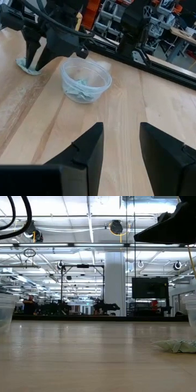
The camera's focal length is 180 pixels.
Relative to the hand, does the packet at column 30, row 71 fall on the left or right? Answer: Going by the photo, left.
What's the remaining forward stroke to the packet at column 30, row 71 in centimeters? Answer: That'd be 27.7 centimetres.
